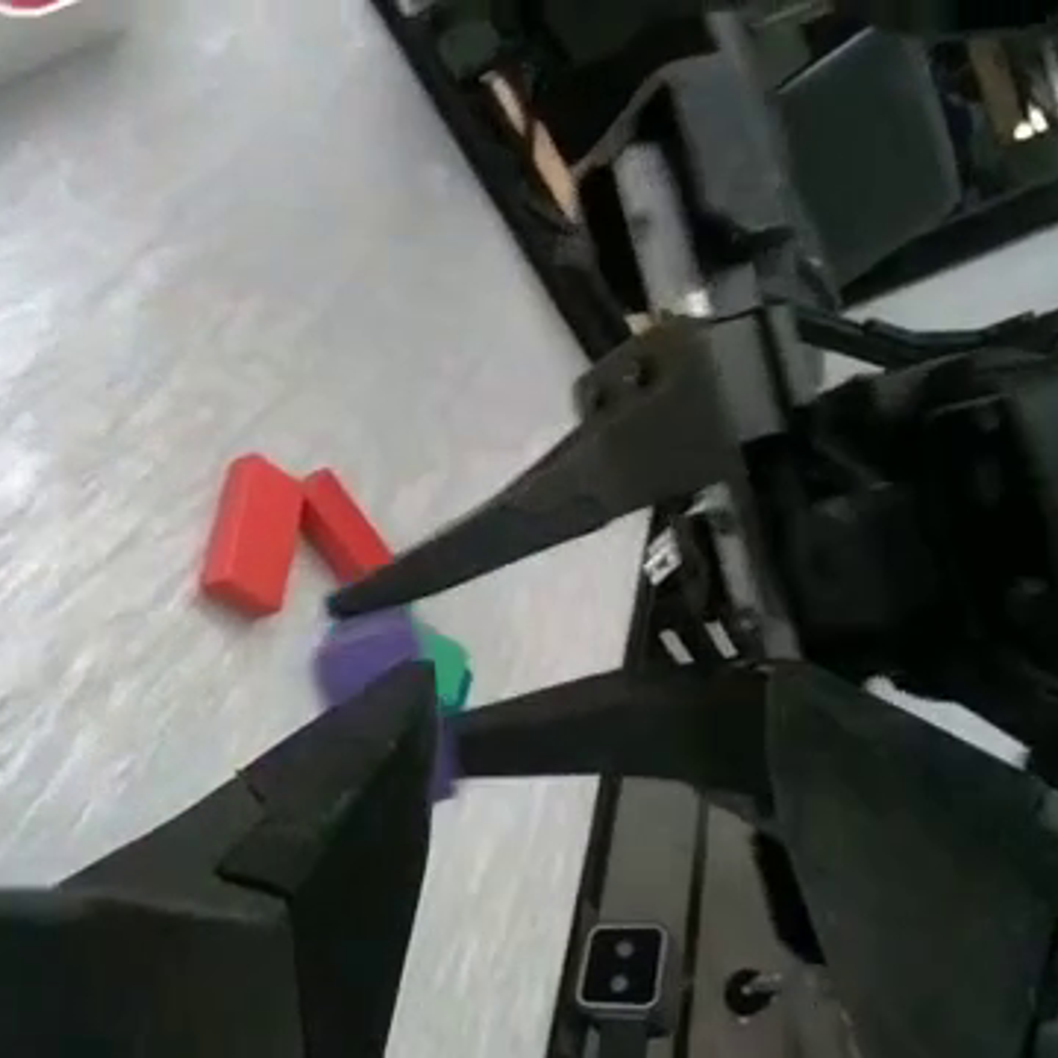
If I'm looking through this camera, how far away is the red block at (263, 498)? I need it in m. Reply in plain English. Estimated at 0.379 m.
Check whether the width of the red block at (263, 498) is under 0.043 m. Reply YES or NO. YES
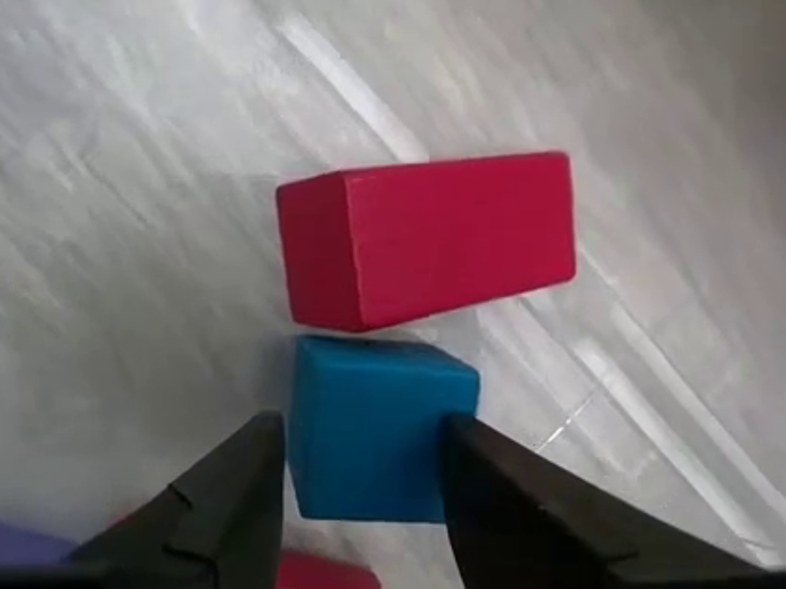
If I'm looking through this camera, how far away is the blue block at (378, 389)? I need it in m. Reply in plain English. Estimated at 0.099 m.
